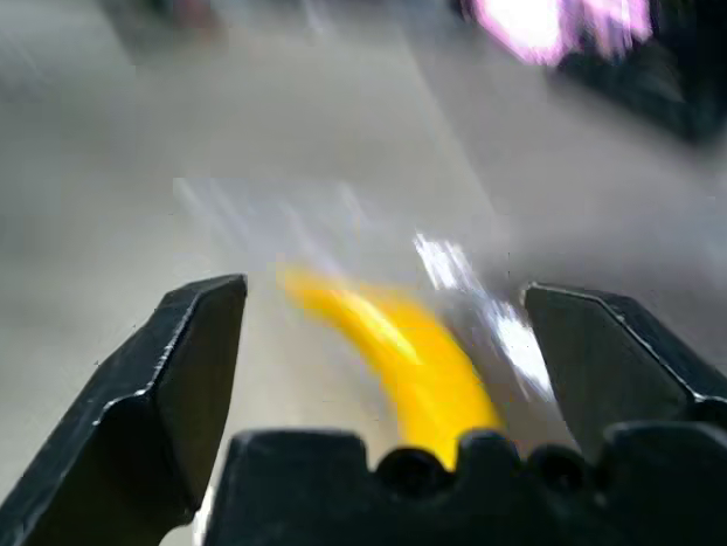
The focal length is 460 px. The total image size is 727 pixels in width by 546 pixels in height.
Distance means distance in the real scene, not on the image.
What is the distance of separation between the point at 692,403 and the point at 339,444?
0.149 feet

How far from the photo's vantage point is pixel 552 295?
0.309 ft

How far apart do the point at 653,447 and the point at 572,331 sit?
0.035 m

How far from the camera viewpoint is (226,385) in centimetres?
8.4

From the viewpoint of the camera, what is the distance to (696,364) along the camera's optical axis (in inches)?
2.52

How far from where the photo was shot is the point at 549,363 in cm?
9.6

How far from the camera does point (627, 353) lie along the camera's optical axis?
7.0 cm

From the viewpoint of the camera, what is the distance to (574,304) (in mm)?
84

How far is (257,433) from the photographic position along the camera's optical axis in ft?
0.180

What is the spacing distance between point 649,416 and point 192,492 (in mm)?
66

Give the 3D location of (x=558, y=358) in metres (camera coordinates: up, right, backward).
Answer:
(-0.017, 0.038, -0.092)

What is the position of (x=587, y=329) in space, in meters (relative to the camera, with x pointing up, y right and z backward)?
(-0.010, 0.039, -0.080)

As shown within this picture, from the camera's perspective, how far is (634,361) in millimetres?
68

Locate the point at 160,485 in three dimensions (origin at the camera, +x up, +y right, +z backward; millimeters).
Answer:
(-29, -28, -63)

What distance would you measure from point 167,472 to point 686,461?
0.064 m

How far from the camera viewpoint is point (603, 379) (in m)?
0.075
